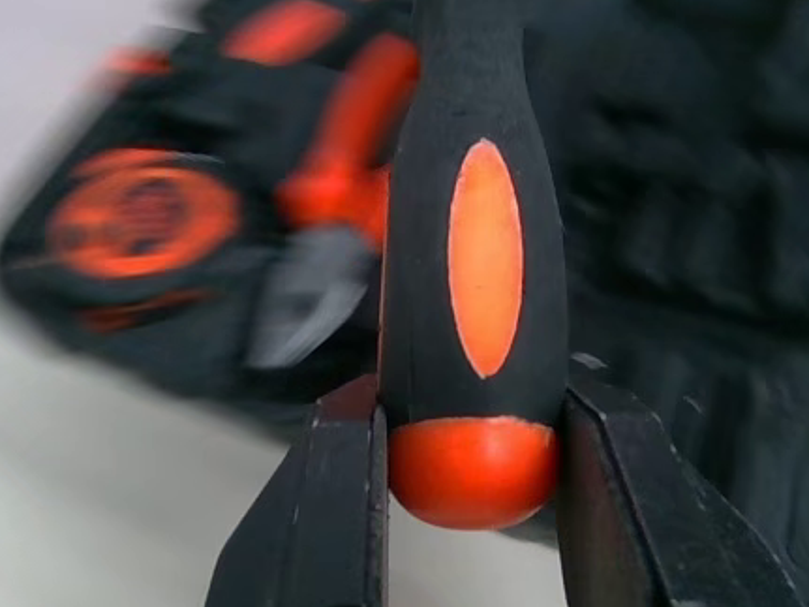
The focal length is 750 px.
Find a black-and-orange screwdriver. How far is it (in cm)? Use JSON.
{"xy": [473, 312], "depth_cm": 8.7}
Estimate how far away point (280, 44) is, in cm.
25.8
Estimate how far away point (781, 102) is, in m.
0.235
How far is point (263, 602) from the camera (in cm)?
6.2
